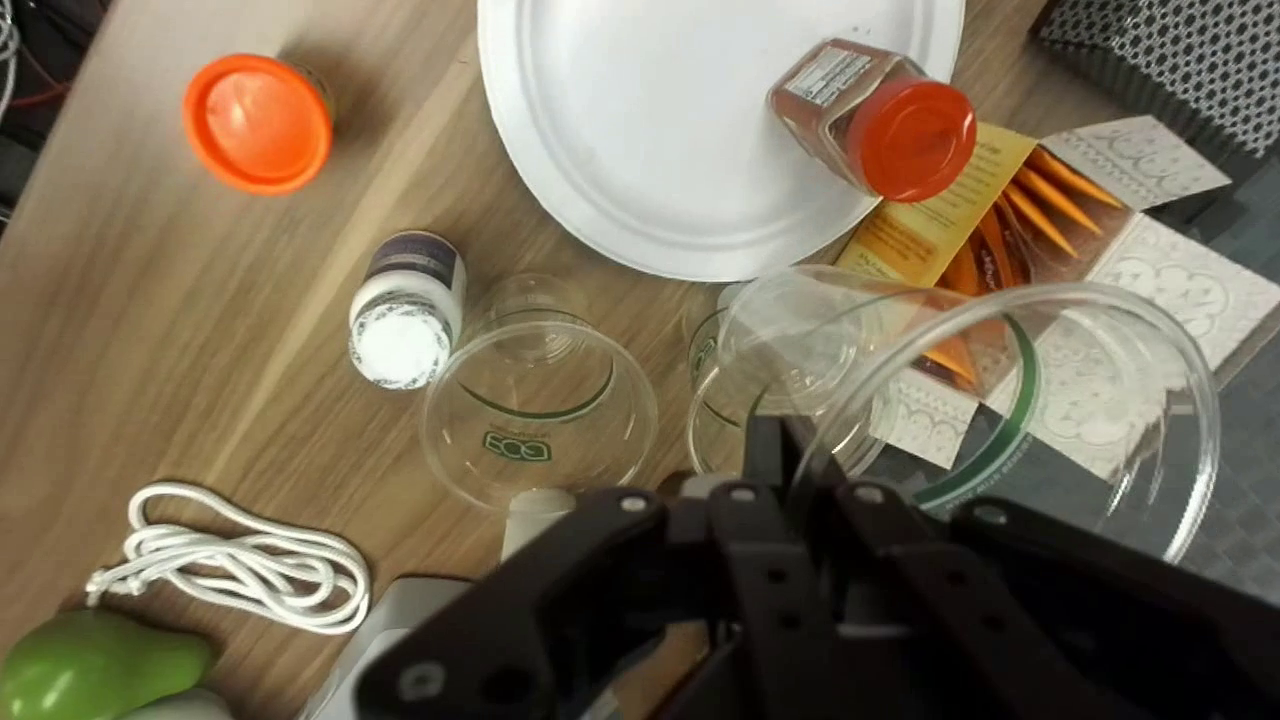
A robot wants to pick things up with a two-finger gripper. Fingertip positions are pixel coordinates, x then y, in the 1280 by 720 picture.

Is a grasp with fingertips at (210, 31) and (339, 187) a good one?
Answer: Yes

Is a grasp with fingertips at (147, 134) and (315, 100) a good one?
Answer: No

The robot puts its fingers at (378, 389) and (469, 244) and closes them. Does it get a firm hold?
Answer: Yes

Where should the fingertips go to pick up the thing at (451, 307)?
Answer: [[329, 290], [483, 330]]

